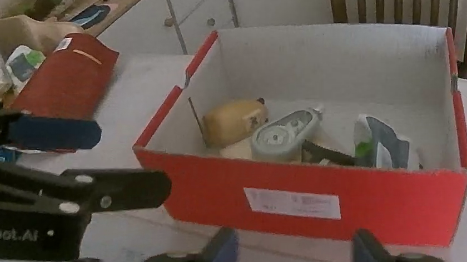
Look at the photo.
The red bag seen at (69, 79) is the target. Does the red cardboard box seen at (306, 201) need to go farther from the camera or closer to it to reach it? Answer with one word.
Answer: farther
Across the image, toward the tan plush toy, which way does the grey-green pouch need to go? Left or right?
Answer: left
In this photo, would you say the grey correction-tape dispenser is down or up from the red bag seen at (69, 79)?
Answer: down
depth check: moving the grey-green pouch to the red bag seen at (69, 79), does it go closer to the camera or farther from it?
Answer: farther
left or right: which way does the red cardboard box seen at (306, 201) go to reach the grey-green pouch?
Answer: right
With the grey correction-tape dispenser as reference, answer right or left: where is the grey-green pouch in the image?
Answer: right
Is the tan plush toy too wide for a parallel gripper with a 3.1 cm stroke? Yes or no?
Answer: yes
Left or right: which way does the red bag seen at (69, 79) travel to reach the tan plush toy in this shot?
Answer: right
